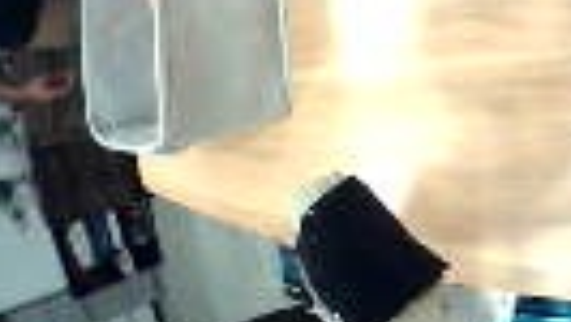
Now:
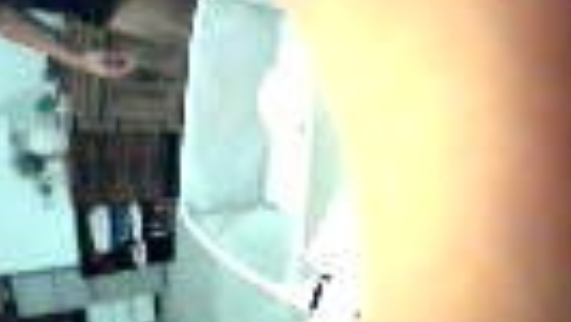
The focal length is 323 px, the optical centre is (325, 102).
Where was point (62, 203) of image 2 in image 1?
[36, 224]
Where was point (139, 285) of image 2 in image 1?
[134, 296]
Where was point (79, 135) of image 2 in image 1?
[39, 151]
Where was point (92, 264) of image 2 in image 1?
[80, 282]
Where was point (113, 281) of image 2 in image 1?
[106, 296]
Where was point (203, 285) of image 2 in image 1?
[196, 281]
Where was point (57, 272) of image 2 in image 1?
[50, 299]
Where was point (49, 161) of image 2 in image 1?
[15, 184]
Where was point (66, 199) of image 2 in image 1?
[39, 219]
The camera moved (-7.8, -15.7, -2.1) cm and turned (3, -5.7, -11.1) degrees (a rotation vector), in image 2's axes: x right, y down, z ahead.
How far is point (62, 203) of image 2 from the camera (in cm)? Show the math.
Match in image 1: (36, 224)
Lens distortion: too large to triangulate
Estimated depth ~ 184.6 cm
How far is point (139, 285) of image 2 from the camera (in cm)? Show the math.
Match in image 1: (134, 296)
Lens distortion: too large to triangulate
Estimated depth ~ 235.0 cm
